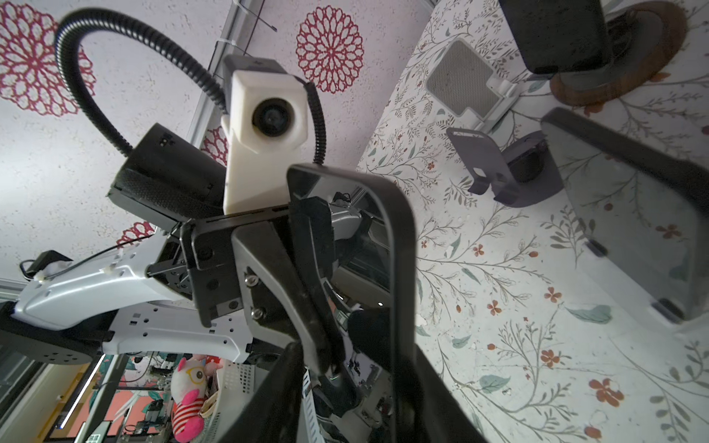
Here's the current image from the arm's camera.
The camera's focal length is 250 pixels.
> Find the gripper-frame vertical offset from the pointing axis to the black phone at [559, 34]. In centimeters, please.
Move the gripper 12.2 centimeters up.
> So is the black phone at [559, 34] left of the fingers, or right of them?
Right, as far as I can tell.
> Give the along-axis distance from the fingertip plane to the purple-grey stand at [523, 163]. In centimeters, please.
20.7 centimeters forward.
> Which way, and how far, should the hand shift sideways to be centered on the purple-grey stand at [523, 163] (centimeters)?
19.3 centimeters right, roughly.
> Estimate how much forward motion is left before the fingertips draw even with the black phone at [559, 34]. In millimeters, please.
Something like 191 millimeters.
